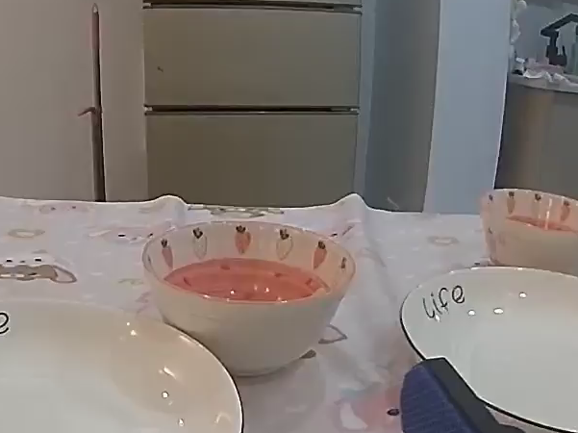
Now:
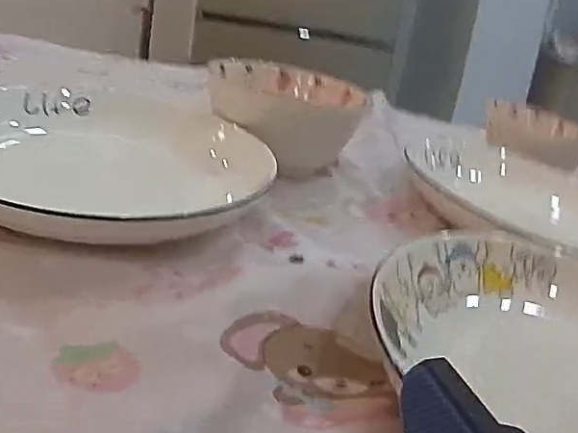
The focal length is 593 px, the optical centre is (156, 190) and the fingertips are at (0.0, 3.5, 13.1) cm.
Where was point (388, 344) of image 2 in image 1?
out of view
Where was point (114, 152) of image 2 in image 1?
[41, 392]
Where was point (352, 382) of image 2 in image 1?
out of view
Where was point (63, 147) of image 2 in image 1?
out of view
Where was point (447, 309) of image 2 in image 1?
out of view
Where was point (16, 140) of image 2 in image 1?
out of view
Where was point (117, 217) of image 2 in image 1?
out of view
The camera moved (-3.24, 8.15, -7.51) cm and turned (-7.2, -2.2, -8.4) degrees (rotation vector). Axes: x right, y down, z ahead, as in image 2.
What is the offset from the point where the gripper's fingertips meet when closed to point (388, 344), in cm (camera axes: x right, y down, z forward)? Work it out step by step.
Match in image 1: out of view, so can't triangulate
Estimated depth ≈ 18.5 cm
Right of the camera ≈ 7.9 cm
Down from the camera ≈ 5.2 cm
Offset = (right, down, depth) − fingertips = (7.9, 5.2, 18.5) − (0.0, 3.5, 13.1) = (7.9, 1.7, 5.4) cm
Between the fingers? no
